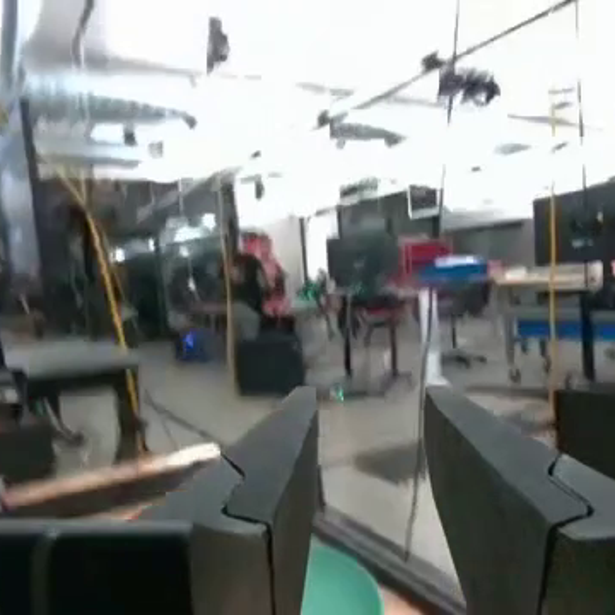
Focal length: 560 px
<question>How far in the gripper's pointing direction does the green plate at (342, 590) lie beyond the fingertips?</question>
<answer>26.2 centimeters</answer>
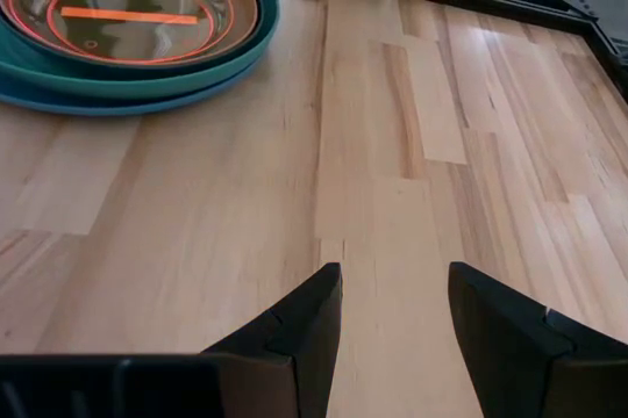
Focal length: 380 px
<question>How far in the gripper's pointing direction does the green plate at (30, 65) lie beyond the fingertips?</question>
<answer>19.2 centimeters</answer>
